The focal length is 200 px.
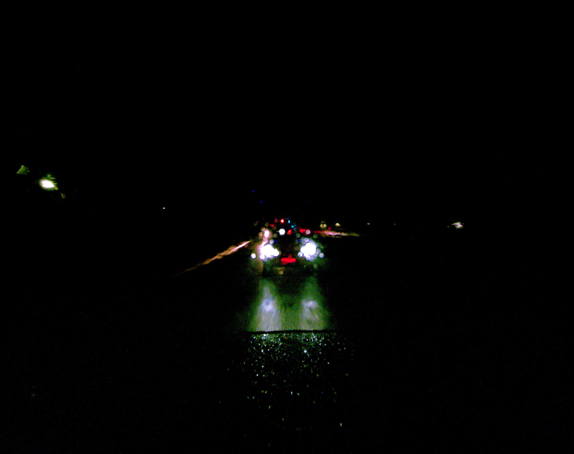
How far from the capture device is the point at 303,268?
8.28 m

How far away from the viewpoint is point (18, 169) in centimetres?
2624

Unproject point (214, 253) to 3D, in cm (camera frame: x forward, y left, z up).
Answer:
(1306, 477, -158)

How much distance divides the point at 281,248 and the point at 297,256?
0.77 metres

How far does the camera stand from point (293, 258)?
22.9 feet

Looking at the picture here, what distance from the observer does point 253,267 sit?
893cm

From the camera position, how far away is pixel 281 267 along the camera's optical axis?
22.2 ft

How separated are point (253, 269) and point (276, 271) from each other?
1695 millimetres

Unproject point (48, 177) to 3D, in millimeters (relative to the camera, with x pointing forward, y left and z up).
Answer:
(42988, 51150, 11063)

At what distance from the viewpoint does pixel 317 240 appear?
964 inches

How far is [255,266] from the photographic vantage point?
29.7 feet

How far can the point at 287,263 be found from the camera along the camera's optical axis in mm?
6733

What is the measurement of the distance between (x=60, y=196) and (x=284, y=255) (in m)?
60.2

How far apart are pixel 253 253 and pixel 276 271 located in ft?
25.1

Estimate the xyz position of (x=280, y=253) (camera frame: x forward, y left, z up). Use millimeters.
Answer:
(6810, 244, -829)

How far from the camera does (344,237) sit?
90.3 ft
